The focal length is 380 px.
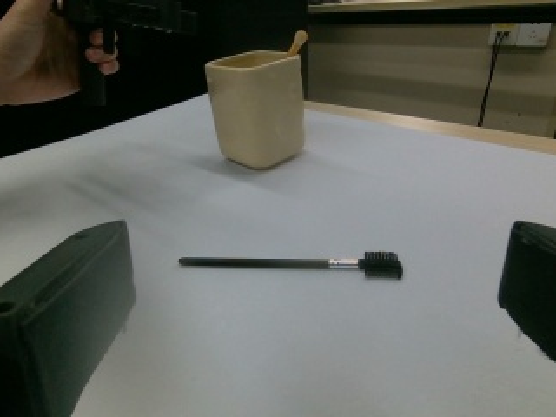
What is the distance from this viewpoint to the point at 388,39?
1497 millimetres

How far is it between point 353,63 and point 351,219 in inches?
58.77

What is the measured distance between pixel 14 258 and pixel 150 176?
16.0 centimetres

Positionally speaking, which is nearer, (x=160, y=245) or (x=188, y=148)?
(x=160, y=245)

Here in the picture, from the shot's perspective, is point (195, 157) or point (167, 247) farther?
point (195, 157)

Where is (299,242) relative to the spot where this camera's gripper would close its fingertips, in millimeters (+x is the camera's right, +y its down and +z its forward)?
(7, 20, 186)

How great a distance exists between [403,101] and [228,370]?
1.57 m

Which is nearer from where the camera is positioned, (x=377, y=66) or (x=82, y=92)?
(x=82, y=92)

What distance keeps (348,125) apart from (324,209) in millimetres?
214

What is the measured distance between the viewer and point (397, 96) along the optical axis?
62.20 inches

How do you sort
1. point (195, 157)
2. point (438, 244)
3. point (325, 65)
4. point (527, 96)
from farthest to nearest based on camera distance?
point (325, 65)
point (527, 96)
point (195, 157)
point (438, 244)

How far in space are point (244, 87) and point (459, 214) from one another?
8.93 inches

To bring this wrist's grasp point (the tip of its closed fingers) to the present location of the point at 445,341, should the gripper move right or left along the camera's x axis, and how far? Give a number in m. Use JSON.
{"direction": "right", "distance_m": 0.083}

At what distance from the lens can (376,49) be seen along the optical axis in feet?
5.07

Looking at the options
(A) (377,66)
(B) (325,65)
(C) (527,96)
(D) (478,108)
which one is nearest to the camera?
(C) (527,96)

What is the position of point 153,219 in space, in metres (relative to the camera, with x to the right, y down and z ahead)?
(-0.115, 0.010, 0.351)

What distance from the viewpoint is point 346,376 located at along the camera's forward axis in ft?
0.64

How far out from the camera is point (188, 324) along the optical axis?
9.35 inches

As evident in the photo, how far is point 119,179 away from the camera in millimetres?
438

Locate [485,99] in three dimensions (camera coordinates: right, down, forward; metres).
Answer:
(0.762, -0.399, 1.371)

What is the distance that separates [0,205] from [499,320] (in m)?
0.47

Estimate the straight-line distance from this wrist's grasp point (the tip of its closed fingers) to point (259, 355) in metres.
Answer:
0.13

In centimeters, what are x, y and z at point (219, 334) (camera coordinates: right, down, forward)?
(-3.5, 7.6, 22.8)

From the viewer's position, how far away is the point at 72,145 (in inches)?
22.18

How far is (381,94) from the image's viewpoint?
162.3 cm

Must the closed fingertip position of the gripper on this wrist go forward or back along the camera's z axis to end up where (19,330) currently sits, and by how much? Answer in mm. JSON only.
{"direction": "back", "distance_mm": 60}

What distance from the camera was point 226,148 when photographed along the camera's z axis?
432 millimetres
